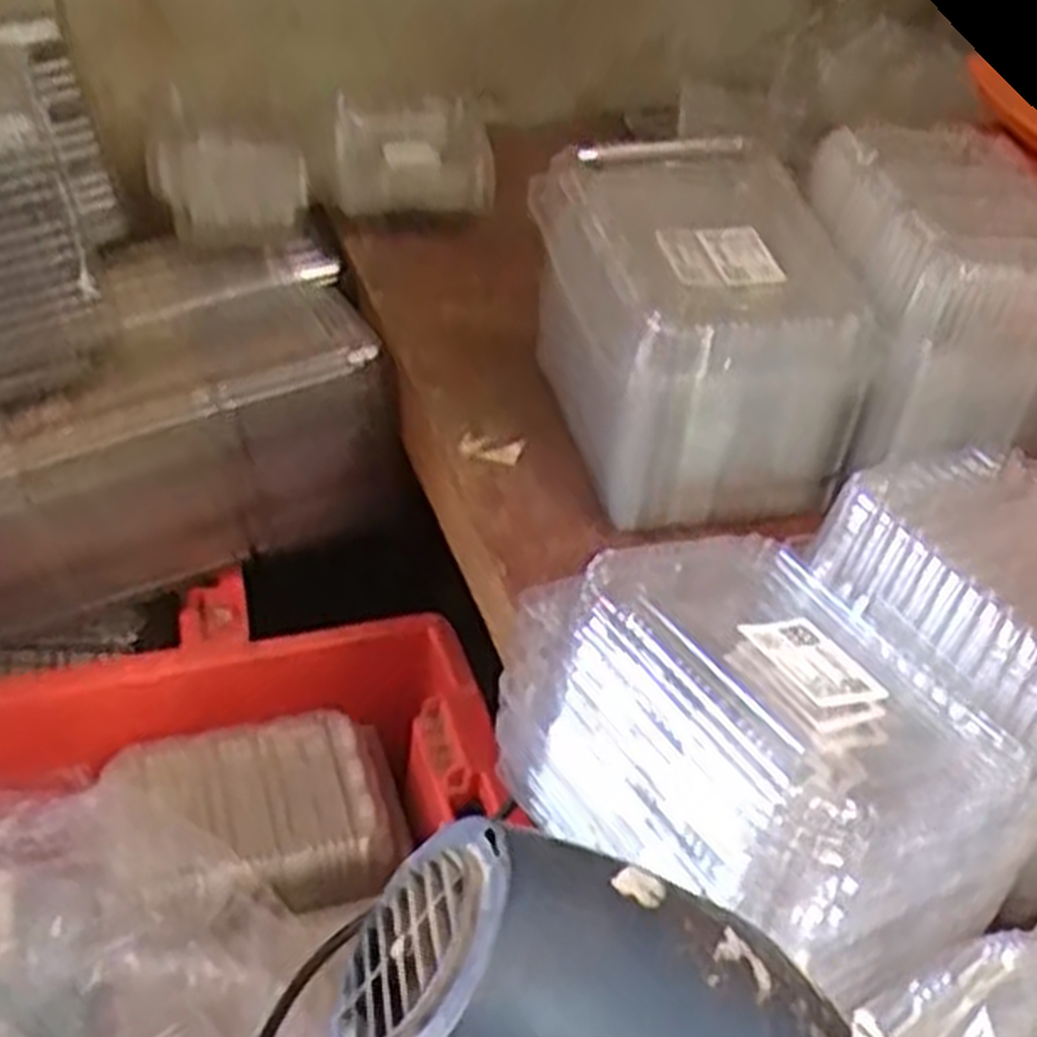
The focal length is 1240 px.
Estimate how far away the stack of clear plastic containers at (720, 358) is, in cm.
83.3
